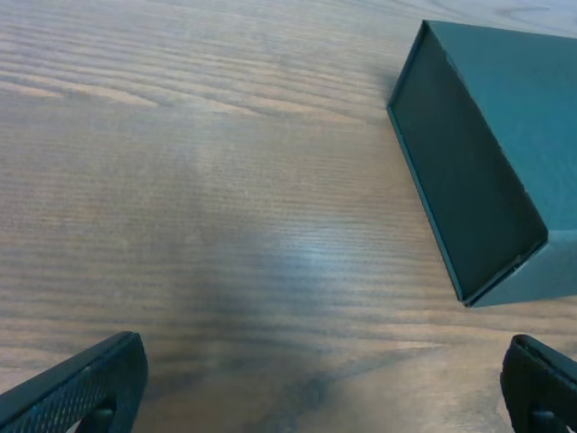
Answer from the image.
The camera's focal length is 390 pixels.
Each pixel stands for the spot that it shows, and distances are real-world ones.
How far is it from pixel x=218, y=111 over to pixel x=245, y=300? Answer: about 15.0 cm
the depth at pixel x=356, y=237? Answer: about 24.8 cm
Would you say pixel x=245, y=300 lies more than 49 cm from where the camera is? Answer: no
Depth to pixel x=49, y=136, please. Answer: about 25.9 cm
Compare pixel x=448, y=182 with pixel x=218, y=111: which one is closer to the camera? Answer: pixel x=448, y=182
Say the depth of pixel x=523, y=85. Answer: about 23.1 cm
How far would I have to move to get from pixel x=49, y=136 to pixel x=523, y=85 in a straight line? Answer: about 30.0 cm
Can you tell how far pixel x=76, y=300 is from the camera? Answer: about 20.3 cm
